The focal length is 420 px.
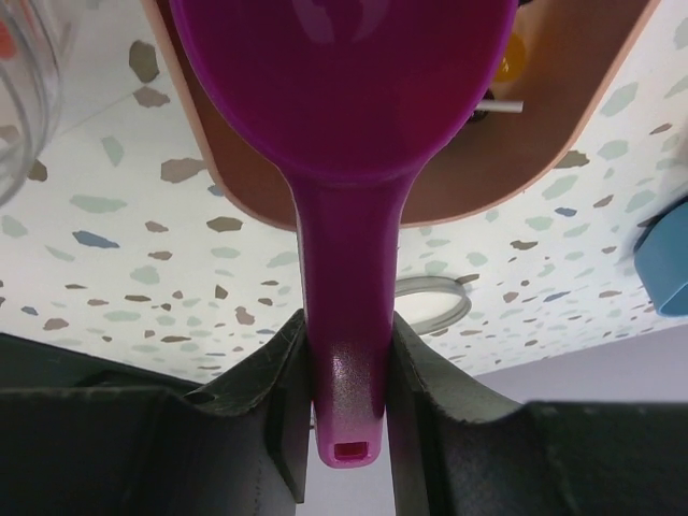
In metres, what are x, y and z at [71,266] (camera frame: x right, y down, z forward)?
(-0.141, 0.001, 0.211)

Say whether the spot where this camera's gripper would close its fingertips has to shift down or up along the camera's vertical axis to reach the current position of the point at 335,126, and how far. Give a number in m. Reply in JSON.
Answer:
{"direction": "up", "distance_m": 0.045}

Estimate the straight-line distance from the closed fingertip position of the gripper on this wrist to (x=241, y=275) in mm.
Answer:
112

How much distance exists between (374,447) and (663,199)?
0.219m

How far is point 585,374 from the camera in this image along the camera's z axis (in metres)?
0.530

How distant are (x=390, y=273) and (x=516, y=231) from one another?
167 mm

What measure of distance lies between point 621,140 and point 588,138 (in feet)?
0.059

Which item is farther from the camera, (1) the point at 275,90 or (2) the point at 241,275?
(2) the point at 241,275

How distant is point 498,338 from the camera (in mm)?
416

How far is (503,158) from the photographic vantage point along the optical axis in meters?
0.142

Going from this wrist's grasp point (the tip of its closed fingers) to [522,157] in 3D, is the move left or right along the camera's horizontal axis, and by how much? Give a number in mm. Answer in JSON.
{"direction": "right", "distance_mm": 57}

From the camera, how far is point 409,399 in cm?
7.6

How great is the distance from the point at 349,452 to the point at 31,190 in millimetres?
156

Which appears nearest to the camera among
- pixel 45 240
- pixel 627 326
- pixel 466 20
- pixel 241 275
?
pixel 466 20

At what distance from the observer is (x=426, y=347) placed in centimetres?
10.3

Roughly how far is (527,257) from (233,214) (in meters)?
0.187

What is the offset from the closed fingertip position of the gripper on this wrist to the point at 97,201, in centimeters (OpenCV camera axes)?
(-10.5, -4.4, 2.5)

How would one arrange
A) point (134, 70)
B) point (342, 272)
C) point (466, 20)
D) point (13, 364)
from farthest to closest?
1. point (13, 364)
2. point (134, 70)
3. point (342, 272)
4. point (466, 20)

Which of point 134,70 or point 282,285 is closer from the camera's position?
point 134,70

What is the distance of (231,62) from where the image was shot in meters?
0.073

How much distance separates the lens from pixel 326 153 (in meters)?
0.081

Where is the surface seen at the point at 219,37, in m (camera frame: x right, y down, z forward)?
(-0.023, -0.039, 0.071)

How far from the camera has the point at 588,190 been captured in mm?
218

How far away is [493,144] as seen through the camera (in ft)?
0.470

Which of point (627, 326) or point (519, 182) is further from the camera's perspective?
point (627, 326)

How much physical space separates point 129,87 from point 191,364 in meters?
0.273

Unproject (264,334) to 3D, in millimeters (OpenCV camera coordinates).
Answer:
(-67, 54, 325)
